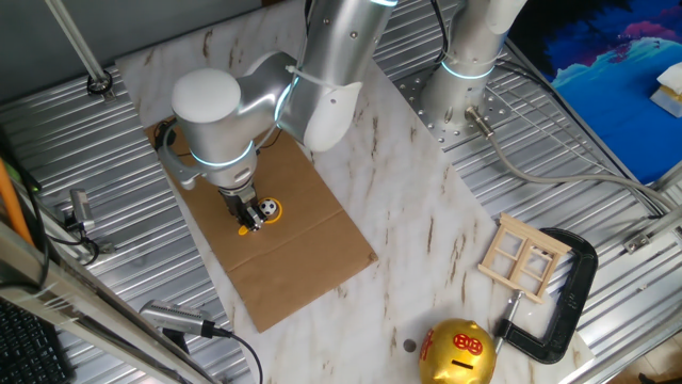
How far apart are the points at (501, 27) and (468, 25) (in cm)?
6.3
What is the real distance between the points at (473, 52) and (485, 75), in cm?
8.9
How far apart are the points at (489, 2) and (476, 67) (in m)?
0.18
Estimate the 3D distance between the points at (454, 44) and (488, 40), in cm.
7.3
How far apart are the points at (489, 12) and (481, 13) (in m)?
0.02
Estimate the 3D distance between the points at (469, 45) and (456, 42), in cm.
3.0
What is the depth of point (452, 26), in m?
1.01
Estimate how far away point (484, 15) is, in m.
0.92
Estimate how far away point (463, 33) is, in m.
0.99
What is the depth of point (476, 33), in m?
0.97
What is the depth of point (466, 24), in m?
0.97
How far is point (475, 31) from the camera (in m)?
0.97
